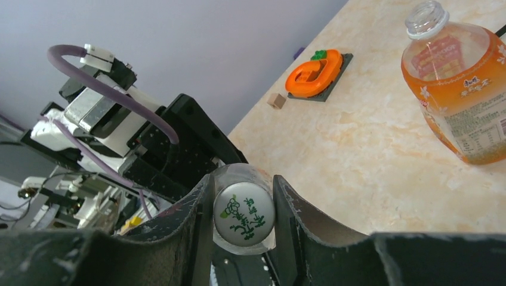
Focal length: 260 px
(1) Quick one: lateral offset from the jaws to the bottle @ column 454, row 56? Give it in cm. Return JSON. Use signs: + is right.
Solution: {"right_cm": 18}
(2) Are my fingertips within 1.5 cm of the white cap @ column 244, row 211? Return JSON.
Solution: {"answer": false}
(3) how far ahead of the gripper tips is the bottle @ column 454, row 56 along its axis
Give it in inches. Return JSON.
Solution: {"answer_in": 5}
